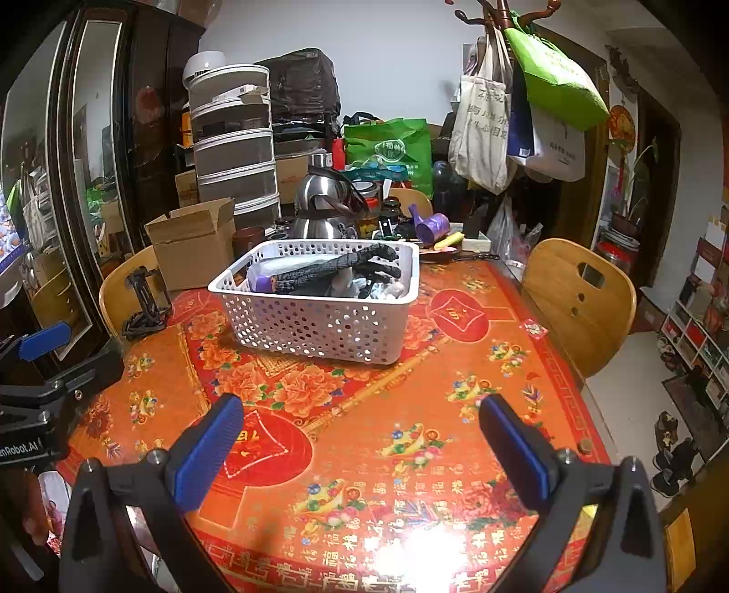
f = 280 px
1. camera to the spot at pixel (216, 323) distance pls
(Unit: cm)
50.0 centimeters
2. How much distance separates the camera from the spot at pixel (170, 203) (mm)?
1008 millimeters
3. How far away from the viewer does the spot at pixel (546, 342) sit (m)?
0.418 meters
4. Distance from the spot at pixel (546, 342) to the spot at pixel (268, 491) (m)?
0.486 meters
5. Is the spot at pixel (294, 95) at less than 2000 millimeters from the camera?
Yes
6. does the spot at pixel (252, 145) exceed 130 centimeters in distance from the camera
No
